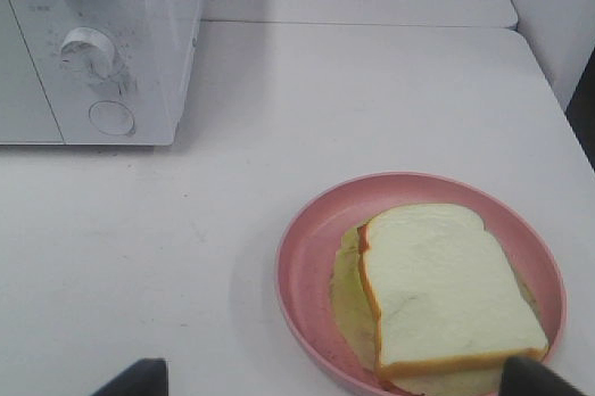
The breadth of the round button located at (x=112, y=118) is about 4 cm.
